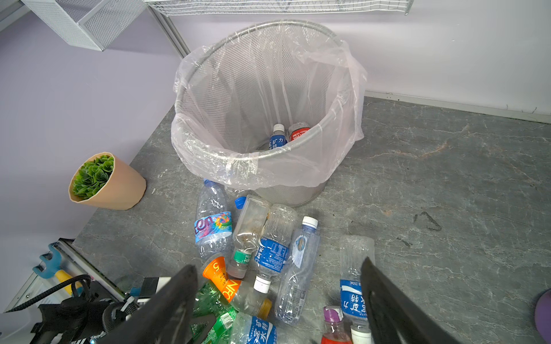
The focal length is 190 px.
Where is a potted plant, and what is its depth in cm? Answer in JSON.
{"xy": [101, 182], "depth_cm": 50.6}
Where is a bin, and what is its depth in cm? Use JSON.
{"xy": [259, 154], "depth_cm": 22.2}
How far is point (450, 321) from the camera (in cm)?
32.9
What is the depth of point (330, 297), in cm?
38.4
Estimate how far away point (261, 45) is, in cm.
36.2
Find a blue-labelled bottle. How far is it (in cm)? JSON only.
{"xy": [277, 138], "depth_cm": 49.9}
